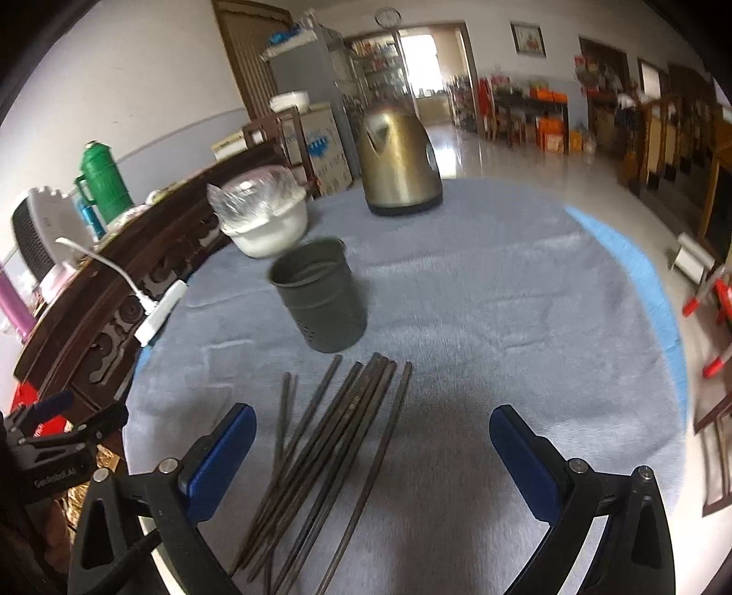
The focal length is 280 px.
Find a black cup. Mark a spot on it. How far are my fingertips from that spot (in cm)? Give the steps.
Where the fingertips would meet: pixel (373, 400), depth: about 12.9 cm
Black cup: pixel (309, 298), depth: about 25.4 cm
Ahead = object depth - fingertip depth = 25.4 - 12.9 = 12.5 cm
Right of the fingertips: about -5.8 cm
Down from the fingertips: about -5.9 cm
Total distance = sqrt(ahead^2 + right^2 + down^2) = sqrt(12.5^2 + (-5.8)^2 + (-5.9)^2) = 15.0 cm
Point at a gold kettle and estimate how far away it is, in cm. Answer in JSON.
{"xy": [400, 172], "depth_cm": 43.7}
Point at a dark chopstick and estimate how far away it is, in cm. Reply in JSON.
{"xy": [372, 476], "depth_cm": 20.1}
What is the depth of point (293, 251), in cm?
29.1
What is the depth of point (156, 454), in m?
0.246
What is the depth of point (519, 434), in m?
0.084
